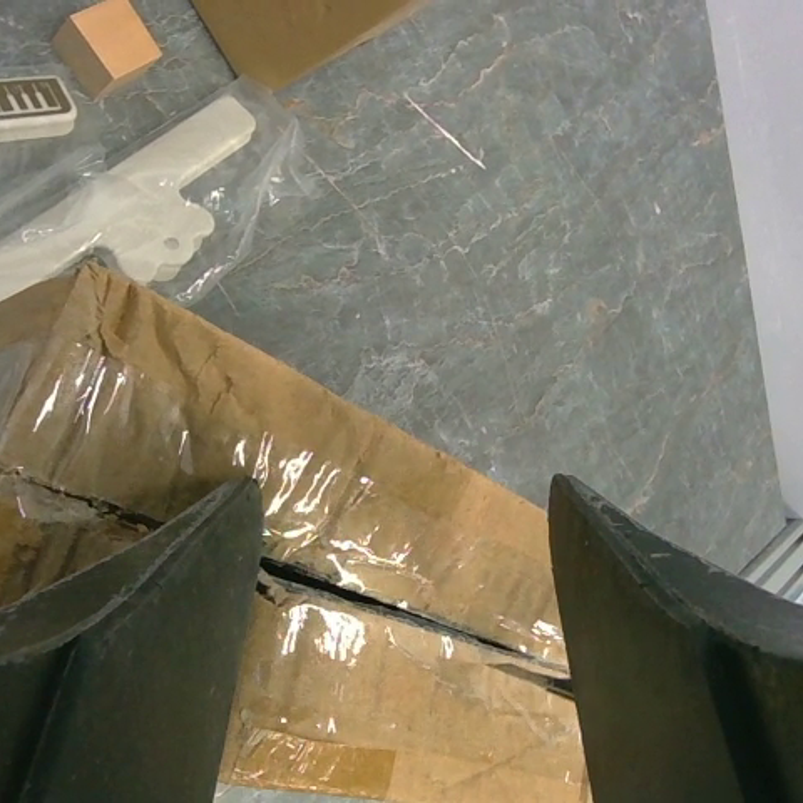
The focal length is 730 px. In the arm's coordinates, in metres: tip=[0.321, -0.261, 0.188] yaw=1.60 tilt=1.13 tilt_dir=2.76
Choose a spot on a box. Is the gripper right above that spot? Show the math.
Box: at (281, 37)
Spot straight below the gripper: (353, 492)
Error right in the image ≈ 0.050 m (as if seen from straight overhead; perspective puts the point's pixel left of the landing spot)
Error up in the image ≈ 0.187 m
Image right, in the arm's axes = (cos(yaw), sin(yaw)) = (cos(1.60), sin(1.60)) = (-0.029, 1.000)
Image up, in the arm's axes = (-sin(yaw), cos(yaw)) = (-1.000, -0.029)
Move = error right * image right + error up * image up = 0.050 * (-0.029, 1.000) + 0.187 * (-1.000, -0.029) = (-0.188, 0.045) m
Target = tip + move = (0.321, -0.261) + (-0.188, 0.045) = (0.133, -0.216) m
Length of the move = sqrt((-0.188)^2 + 0.045^2) = 0.193 m
Lined up (within 0.02 m)? 0.193 >= 0.02, so no
